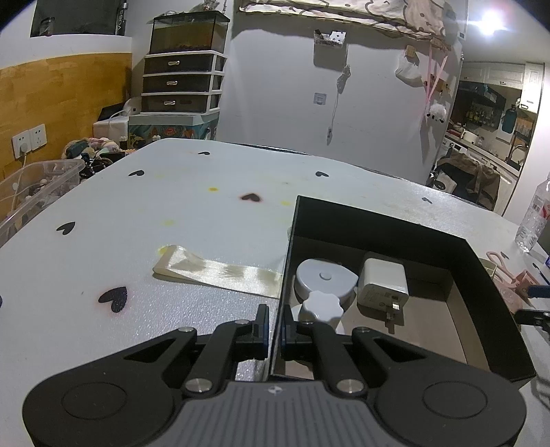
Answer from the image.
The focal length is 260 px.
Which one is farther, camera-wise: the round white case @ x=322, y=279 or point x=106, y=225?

point x=106, y=225

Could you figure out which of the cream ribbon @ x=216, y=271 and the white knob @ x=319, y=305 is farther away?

cream ribbon

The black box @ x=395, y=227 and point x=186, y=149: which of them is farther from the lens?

point x=186, y=149

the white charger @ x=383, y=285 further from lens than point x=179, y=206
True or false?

False

